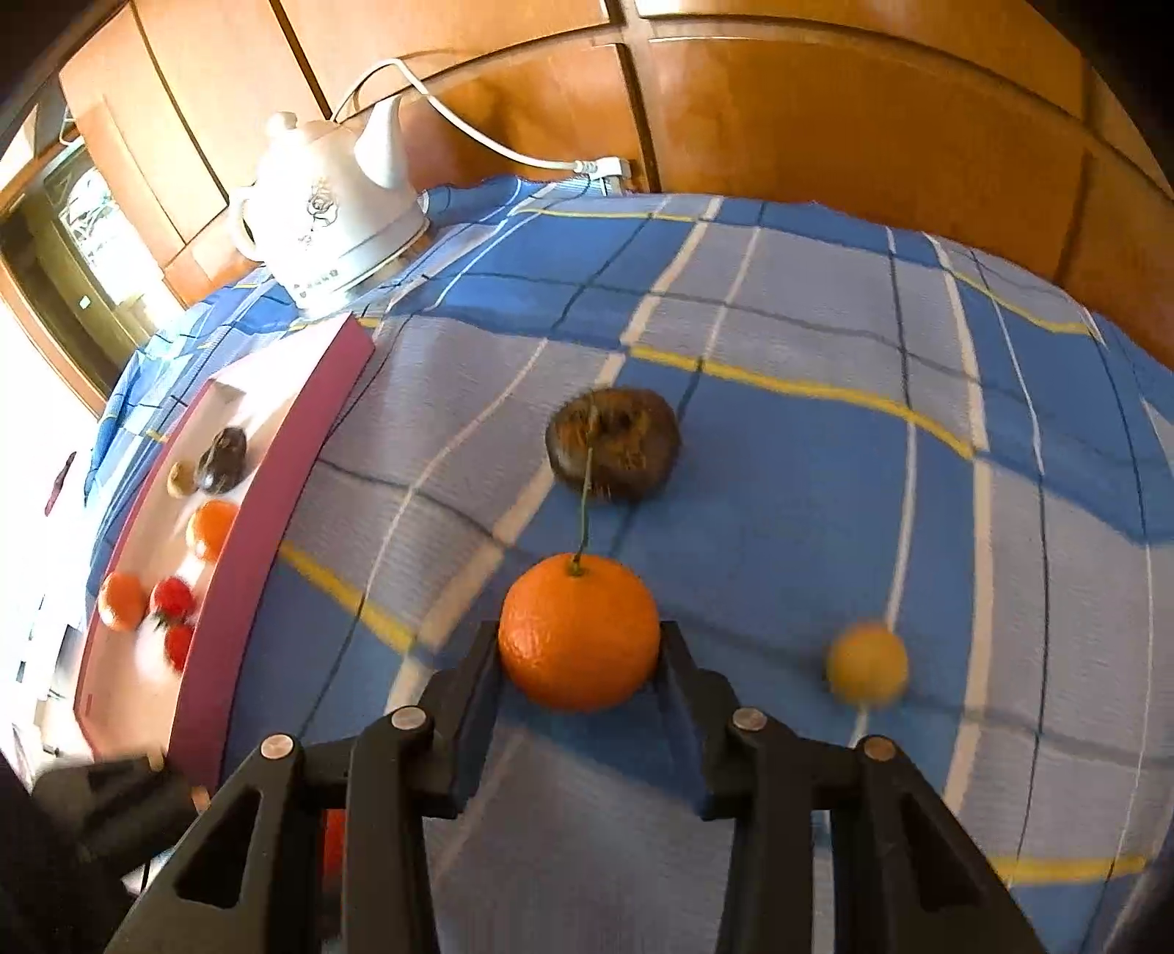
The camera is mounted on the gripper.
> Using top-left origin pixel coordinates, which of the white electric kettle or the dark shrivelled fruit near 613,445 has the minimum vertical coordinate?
The white electric kettle.
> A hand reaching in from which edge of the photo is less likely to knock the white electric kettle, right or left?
Right.
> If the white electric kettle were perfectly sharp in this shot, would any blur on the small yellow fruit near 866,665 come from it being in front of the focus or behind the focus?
In front of the focus.
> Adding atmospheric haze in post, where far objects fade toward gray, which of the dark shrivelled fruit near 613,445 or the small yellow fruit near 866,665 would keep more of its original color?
The small yellow fruit.
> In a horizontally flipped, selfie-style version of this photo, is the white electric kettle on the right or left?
Right.
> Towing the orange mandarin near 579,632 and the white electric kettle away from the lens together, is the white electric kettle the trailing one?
No.
